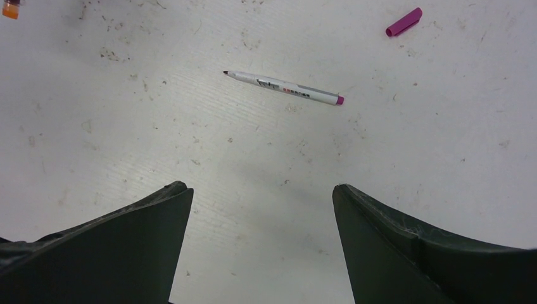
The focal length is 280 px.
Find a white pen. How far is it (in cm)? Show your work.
Pixel: (280, 85)
Endpoints: (223, 71), (342, 101)
Apparent size = √((342 - 223)² + (101 - 71)²) = 123 px
Actual size ≈ 13.4 cm
Depth = focal length × actual size / apparent size = 280 × 13.4 / 123 = 30.5 cm
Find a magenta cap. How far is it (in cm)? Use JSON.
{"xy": [409, 20], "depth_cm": 30.3}
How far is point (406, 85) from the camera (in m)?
0.313
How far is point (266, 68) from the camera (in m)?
0.302
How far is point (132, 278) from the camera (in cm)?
8.4
